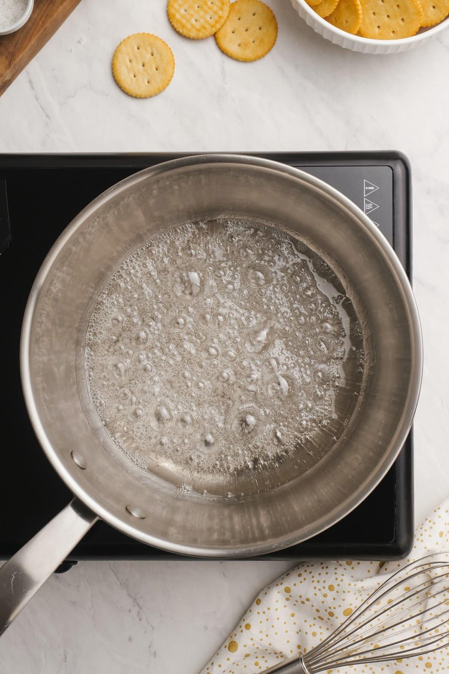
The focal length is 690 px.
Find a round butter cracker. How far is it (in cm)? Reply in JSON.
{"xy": [143, 65], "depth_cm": 49.7}
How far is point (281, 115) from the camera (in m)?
0.51
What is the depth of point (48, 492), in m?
0.46
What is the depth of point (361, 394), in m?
0.44
